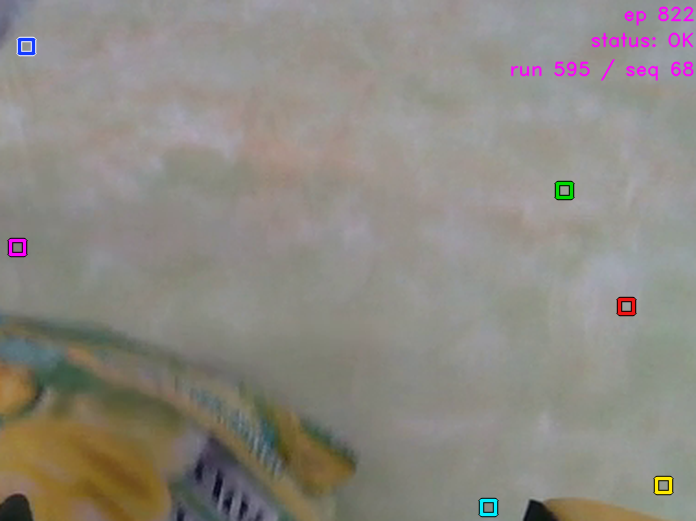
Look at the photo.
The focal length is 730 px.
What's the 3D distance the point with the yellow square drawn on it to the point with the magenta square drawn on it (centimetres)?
23.3

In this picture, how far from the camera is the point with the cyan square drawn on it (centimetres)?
21.5

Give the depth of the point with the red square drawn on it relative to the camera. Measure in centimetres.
26.9

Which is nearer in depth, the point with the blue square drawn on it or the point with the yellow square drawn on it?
point with the yellow square drawn on it

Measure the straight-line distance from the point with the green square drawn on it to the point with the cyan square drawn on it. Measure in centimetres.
14.3

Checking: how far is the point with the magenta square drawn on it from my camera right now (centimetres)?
26.2

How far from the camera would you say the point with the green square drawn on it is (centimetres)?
30.6

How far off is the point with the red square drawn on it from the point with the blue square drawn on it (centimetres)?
29.6

